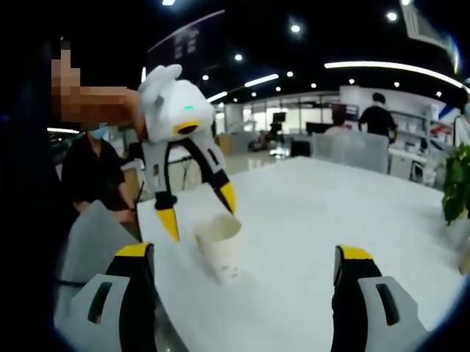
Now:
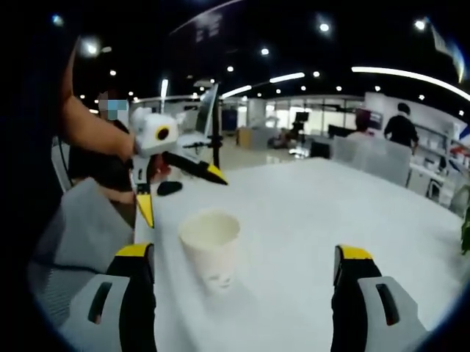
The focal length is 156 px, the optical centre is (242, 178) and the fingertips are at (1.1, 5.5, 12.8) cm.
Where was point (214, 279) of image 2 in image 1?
[225, 269]
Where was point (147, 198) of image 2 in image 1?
[168, 211]
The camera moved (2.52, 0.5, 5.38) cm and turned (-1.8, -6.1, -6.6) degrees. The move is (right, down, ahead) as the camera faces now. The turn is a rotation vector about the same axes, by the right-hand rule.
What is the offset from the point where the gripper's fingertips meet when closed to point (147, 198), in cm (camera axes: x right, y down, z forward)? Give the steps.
Same point in image 1: (168, 211)
Lens distortion: too large to triangulate
Estimated depth: about 19.0 cm
Right of the camera: about -13.5 cm
Down from the camera: about 2.8 cm
Offset = (right, down, depth) - fingertips = (-13.5, 2.8, 19.0) - (1.1, 5.5, 12.8) = (-14.6, -2.7, 6.2) cm
Is that point where the fingertips would close? no
